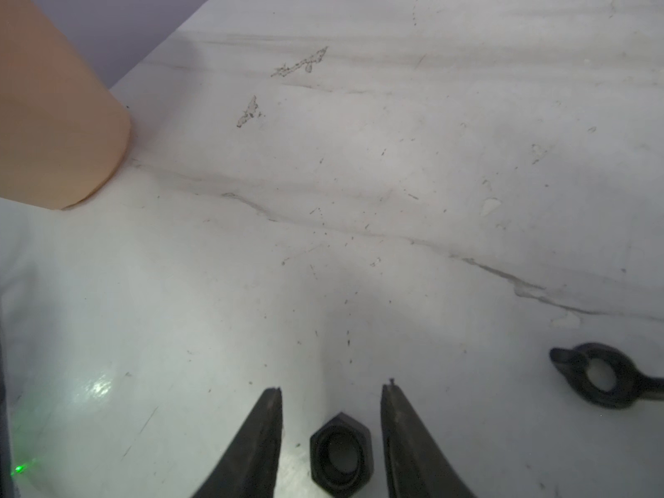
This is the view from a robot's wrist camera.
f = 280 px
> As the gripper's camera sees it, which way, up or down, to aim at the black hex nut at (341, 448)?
It's down.
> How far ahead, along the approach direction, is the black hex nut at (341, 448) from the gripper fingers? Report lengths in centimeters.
Roughly 0.8 cm ahead of the tips.
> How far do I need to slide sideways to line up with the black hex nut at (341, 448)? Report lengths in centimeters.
About 0.7 cm to the right, I think.
